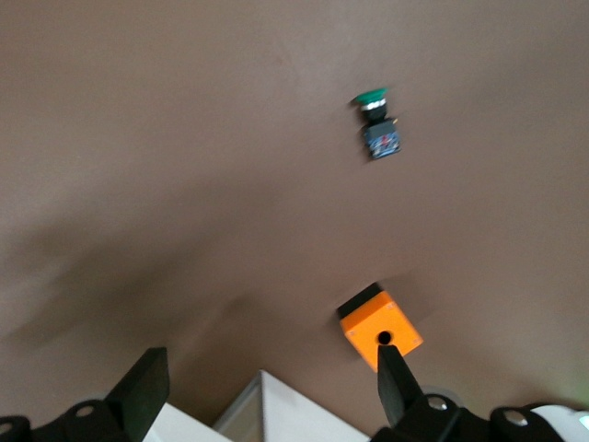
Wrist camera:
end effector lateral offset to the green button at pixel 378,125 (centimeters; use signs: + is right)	11.1
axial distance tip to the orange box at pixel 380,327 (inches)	10.8
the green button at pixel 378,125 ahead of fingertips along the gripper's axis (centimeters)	27.8
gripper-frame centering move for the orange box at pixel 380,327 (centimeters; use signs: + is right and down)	12.0, 10.6
